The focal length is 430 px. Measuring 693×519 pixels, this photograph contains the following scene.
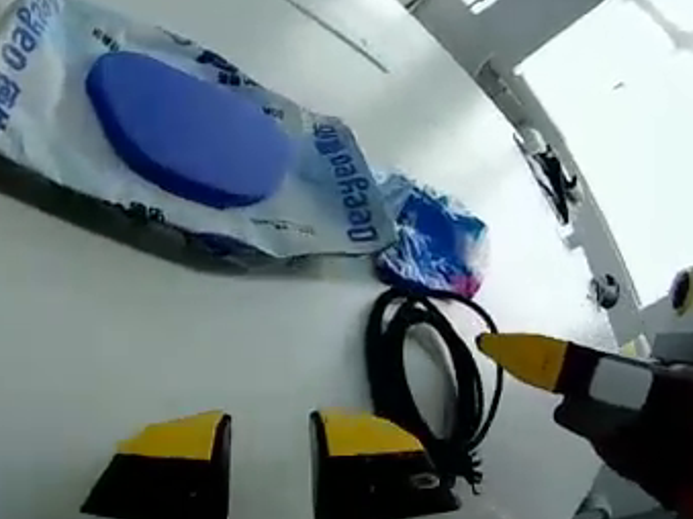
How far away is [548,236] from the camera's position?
0.940m

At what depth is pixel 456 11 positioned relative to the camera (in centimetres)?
154.6

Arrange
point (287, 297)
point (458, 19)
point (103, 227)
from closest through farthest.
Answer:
point (103, 227), point (287, 297), point (458, 19)

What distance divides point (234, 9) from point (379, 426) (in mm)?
317

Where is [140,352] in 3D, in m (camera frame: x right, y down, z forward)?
(-0.067, 0.032, 0.128)

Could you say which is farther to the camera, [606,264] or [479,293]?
[606,264]

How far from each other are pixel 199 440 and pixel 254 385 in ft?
0.222

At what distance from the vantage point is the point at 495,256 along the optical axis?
1.585 ft

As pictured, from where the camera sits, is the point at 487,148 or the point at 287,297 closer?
the point at 287,297

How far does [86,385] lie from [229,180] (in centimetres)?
10.5

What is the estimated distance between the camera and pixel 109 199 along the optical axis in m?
0.129

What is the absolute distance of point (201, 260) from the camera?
0.165 m

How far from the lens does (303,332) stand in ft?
0.630

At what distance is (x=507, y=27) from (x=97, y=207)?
10.971 ft

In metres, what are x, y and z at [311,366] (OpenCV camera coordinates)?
(-0.014, 0.047, 0.186)

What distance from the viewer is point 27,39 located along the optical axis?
112mm

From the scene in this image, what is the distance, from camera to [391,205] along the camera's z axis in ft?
0.844

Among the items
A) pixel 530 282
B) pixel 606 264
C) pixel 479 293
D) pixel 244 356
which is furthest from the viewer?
pixel 606 264

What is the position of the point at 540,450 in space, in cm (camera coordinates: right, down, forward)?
(19.7, 18.8, 36.5)

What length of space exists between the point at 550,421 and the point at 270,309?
0.386 m

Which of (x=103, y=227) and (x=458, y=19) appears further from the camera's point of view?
(x=458, y=19)

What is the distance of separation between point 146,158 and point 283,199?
0.076 metres

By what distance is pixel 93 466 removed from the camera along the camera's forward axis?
3.89 inches
